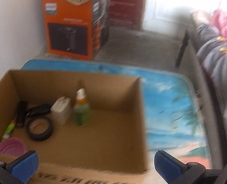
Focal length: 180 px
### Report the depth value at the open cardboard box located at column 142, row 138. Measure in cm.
27.3cm

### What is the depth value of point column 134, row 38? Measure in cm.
181.2cm

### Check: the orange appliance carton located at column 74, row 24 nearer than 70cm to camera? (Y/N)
N

